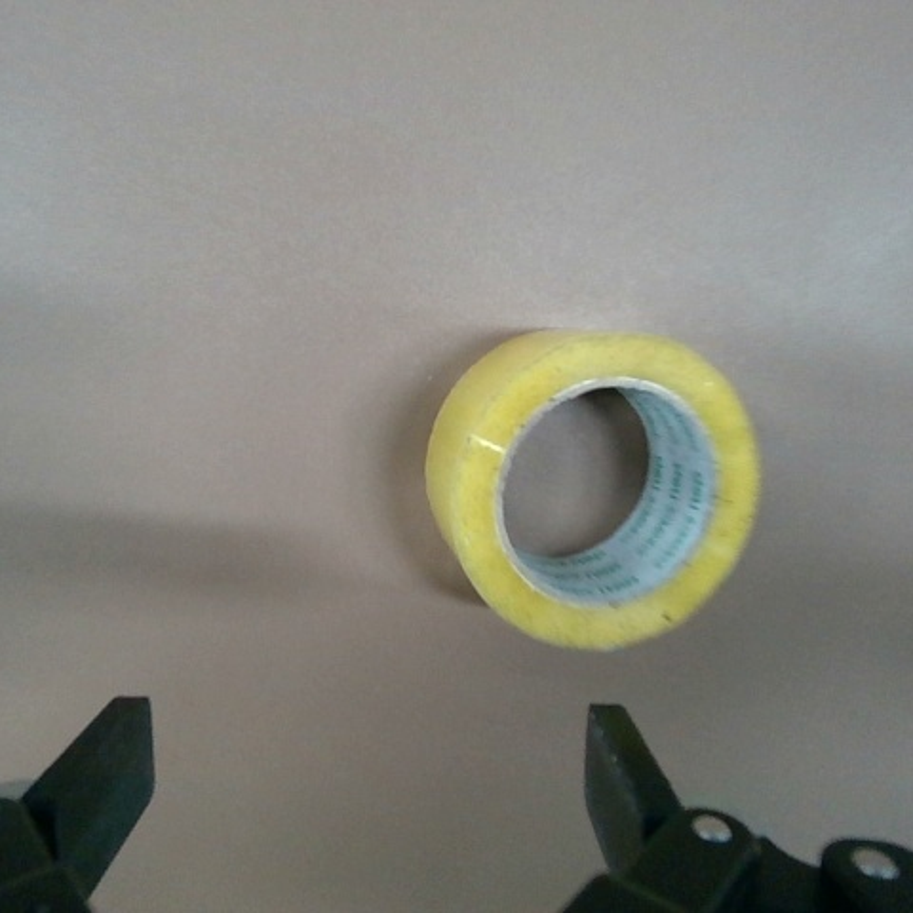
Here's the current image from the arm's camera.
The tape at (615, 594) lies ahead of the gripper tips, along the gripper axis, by 4.1 inches.
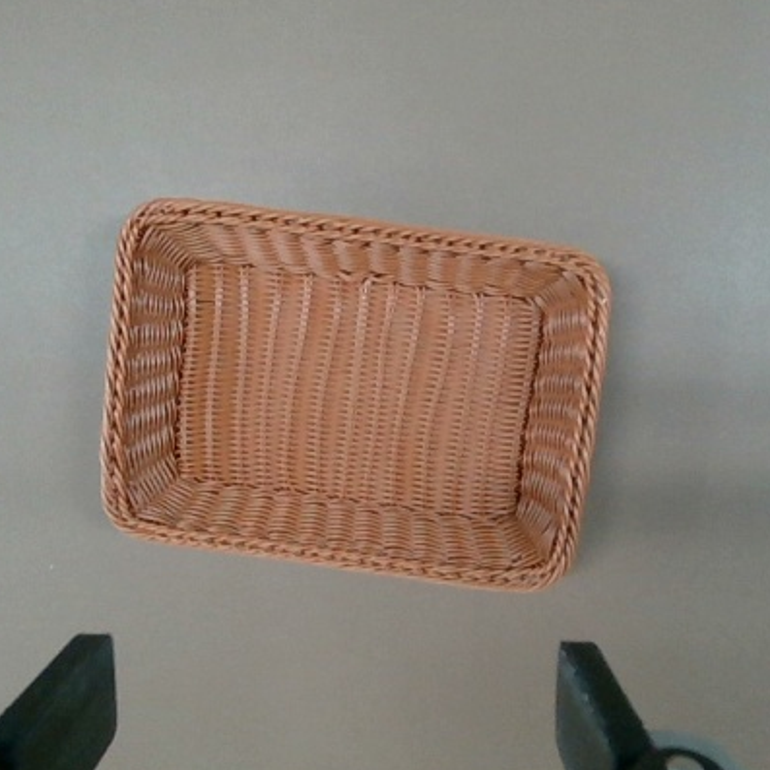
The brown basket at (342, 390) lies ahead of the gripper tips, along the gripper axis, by 16.7 inches.
